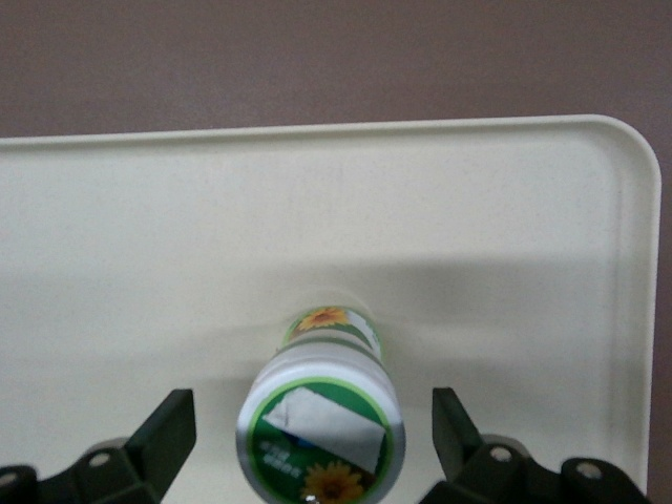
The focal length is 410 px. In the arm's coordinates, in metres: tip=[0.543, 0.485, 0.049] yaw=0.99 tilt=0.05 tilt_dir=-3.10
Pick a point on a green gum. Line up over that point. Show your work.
Green gum: pixel (323, 425)
Spot straight below the gripper: (315, 391)
Gap right in the image ~ 0.005 m
Gap up in the image ~ 0.001 m
Image right, in the arm's axes = (cos(yaw), sin(yaw)) = (cos(0.99), sin(0.99)) = (0.549, 0.836)
Image up, in the arm's axes = (-sin(yaw), cos(yaw)) = (-0.836, 0.549)
Move = gap right * image right + gap up * image up = 0.005 * (0.549, 0.836) + 0.001 * (-0.836, 0.549) = (0.002, 0.005) m
Target = tip + move = (0.543, 0.485) + (0.002, 0.005) = (0.545, 0.490) m
Length of the move = sqrt(0.002**2 + 0.005**2) = 0.005 m
Lined up to begin with (within 0.02 m)? 0.005 < 0.02, so yes
